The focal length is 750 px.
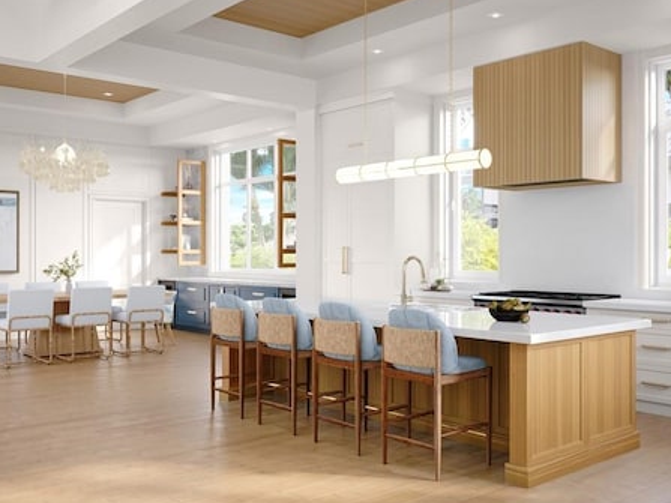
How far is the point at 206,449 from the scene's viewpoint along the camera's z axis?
4536 mm

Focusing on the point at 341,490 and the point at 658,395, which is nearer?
the point at 341,490

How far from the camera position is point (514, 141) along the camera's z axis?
6.22m

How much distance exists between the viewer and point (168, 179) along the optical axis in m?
12.2

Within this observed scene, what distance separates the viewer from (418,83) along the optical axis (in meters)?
7.30

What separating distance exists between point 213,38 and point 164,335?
491 centimetres

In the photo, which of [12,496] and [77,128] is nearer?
[12,496]

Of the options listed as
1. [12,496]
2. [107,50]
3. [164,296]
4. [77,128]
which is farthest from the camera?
[77,128]

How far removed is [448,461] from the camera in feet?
13.9

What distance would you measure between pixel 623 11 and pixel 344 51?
2693mm

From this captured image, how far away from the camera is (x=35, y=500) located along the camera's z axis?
3.65 m

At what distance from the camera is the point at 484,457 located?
4332mm

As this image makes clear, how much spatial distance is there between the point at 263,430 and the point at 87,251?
277 inches

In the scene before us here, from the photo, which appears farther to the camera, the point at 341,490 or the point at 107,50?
the point at 107,50

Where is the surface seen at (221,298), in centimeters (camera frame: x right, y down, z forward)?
(-85, 35, 557)

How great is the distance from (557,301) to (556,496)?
8.09 feet

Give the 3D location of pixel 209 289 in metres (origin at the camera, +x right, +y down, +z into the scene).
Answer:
(-1.80, 0.54, 10.73)

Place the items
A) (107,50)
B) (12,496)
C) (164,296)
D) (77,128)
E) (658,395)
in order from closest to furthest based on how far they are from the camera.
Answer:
(12,496)
(658,395)
(107,50)
(164,296)
(77,128)

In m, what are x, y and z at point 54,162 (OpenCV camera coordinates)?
(-3.17, -1.00, 8.50)

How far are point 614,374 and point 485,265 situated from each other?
325cm

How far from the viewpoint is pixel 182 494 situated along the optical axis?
12.2ft

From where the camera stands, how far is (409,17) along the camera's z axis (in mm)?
6430

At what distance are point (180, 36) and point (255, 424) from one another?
3.86 m
